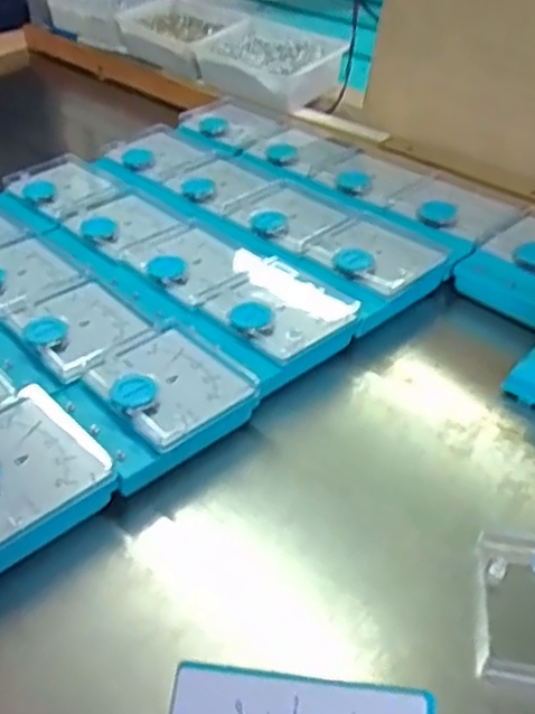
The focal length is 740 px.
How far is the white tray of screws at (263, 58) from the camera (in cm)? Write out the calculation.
Endpoints: (197, 46), (336, 85)
Physical size ≈ 18.0 cm
Size in pixels = √((336 - 197)² + (85 - 46)²) = 144 px
Distance = focal length · physical size / size in pixels = 740 · 18.0 / 144 = 92.5 cm
